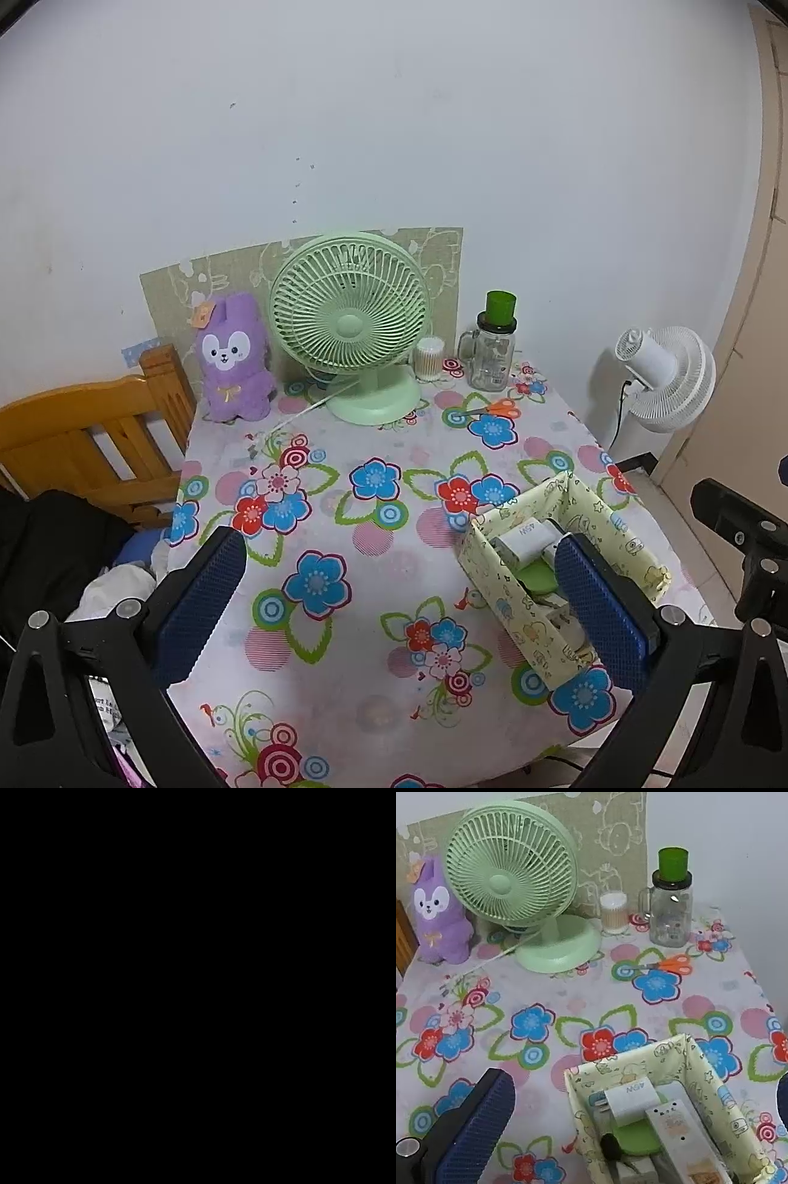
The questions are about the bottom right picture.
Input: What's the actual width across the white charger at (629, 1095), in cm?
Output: About 5.7 centimeters across.
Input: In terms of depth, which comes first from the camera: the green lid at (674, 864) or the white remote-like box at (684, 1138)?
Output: Going with the white remote-like box.
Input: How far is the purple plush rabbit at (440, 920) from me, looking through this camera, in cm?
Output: Roughly 60.8 centimeters.
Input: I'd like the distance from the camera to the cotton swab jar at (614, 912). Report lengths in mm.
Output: 690 millimeters, roughly.
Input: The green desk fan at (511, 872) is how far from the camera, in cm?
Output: I'd say 45.2 centimeters.
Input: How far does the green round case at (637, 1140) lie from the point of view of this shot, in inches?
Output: It's about 14.3 inches away.
